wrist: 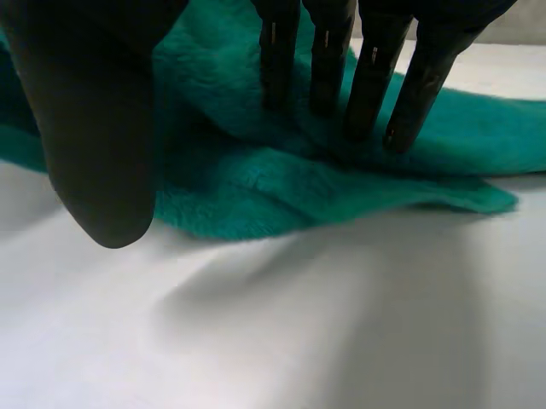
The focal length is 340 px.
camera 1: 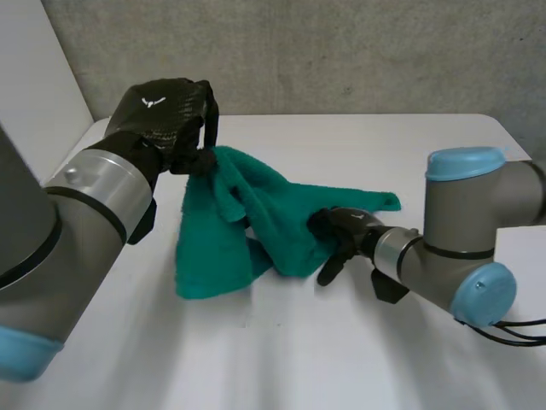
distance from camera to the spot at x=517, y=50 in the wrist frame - 48 cm.
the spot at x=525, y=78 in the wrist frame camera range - 37 cm.
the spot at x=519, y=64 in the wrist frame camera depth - 42 cm.
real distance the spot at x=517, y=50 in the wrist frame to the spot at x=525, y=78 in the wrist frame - 16 cm.
